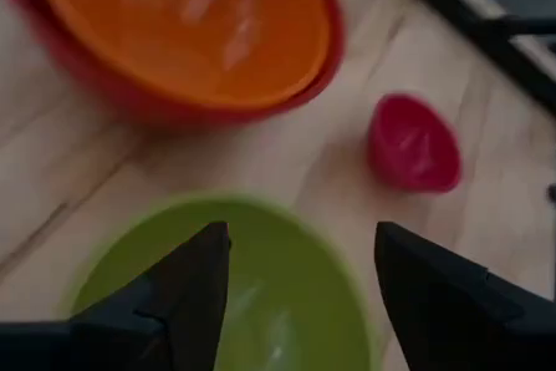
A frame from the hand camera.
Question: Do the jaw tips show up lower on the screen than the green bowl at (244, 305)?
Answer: No.

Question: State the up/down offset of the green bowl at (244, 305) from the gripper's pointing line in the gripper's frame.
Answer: Down by 140 mm.

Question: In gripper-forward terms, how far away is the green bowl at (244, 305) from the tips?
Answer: 151 mm.

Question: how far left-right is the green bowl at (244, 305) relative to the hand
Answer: Left by 31 mm.

